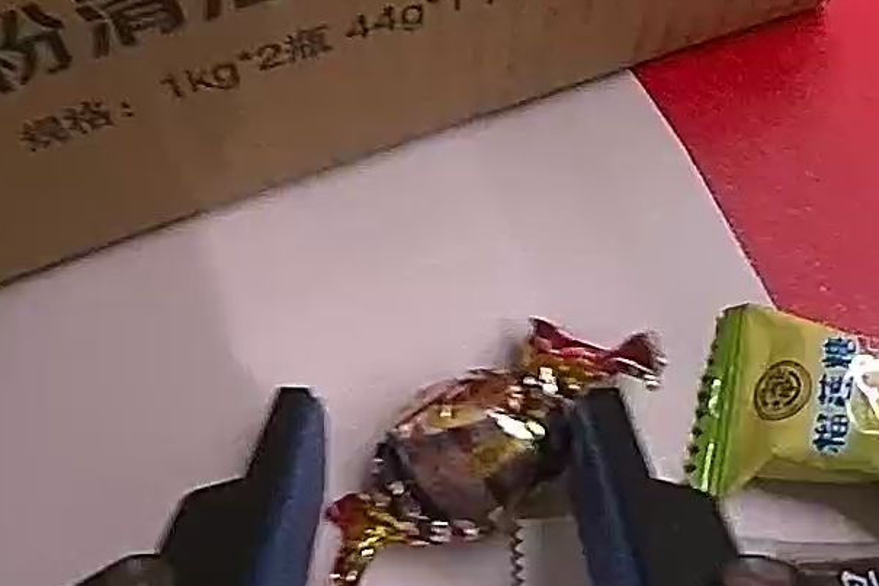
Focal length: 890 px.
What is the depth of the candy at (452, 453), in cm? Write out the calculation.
Physical size: about 2.0 cm
Edge pixels: (407, 408), (514, 517)
Size in the image = sqrt((514 - 407)^2 + (517 - 408)^2) = 153 px
Depth = focal length * physical size / size in the image = 890 * 2.0 / 153 = 11.6 cm
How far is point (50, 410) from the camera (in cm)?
12.9
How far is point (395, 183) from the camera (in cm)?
14.9
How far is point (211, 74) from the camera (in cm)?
11.7
